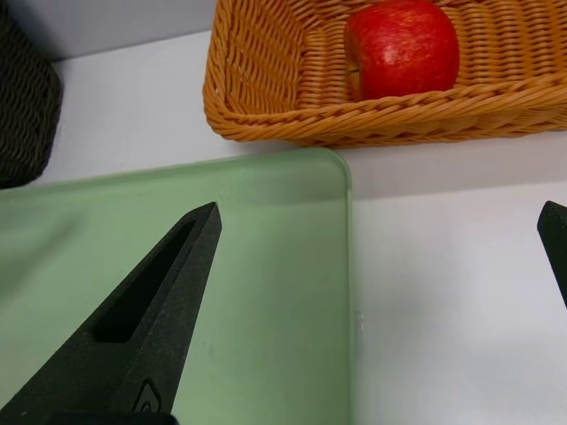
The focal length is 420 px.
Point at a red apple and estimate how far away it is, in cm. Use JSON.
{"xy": [400, 32], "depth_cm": 25.6}
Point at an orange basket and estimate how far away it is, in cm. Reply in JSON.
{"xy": [562, 56], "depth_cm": 31.0}
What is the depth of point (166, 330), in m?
0.08
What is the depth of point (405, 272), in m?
0.29
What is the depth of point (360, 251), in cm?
30.7
